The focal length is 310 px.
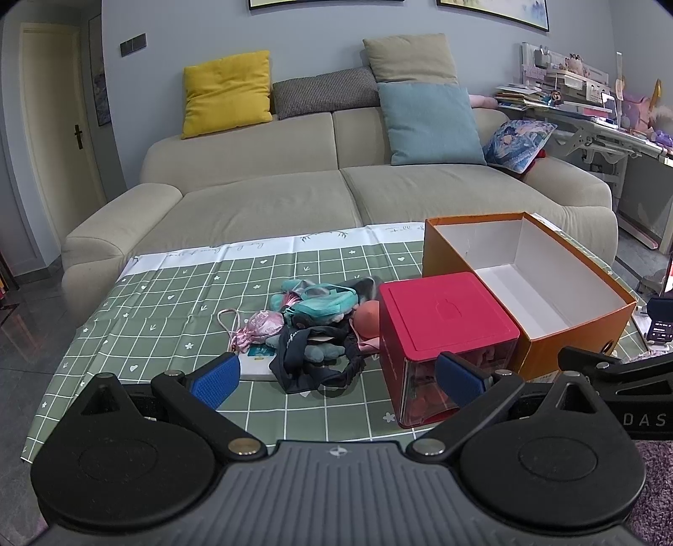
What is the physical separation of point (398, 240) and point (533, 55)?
1.628 meters

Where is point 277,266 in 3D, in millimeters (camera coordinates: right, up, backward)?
(-122, 27, -620)

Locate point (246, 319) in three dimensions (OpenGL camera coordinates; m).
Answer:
(-0.147, -0.063, -0.485)

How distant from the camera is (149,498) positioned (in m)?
0.038

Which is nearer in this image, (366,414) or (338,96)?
(366,414)

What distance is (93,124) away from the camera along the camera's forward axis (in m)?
1.942

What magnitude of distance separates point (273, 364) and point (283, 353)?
0.020 metres

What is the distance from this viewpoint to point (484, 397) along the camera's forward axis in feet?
0.251

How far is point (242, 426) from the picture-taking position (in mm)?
321

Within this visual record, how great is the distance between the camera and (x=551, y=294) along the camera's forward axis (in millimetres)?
444

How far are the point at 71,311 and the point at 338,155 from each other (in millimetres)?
1235

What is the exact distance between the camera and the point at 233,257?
66.9 cm

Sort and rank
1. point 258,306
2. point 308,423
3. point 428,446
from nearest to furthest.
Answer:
point 428,446
point 308,423
point 258,306

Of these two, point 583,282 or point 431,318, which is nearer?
point 431,318

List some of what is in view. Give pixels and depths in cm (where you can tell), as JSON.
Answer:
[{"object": "beige sofa", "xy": [337, 189], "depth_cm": 99.7}, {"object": "green checked tablecloth", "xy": [168, 293], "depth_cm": 56.8}, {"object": "cluttered desk", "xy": [589, 108]}, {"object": "red-lidded clear box", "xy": [446, 332]}, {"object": "flat white packet", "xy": [256, 365], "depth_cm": 38.2}]

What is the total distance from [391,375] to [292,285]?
252 millimetres

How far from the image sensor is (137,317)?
1.664 feet

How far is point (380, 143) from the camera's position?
1.267 m
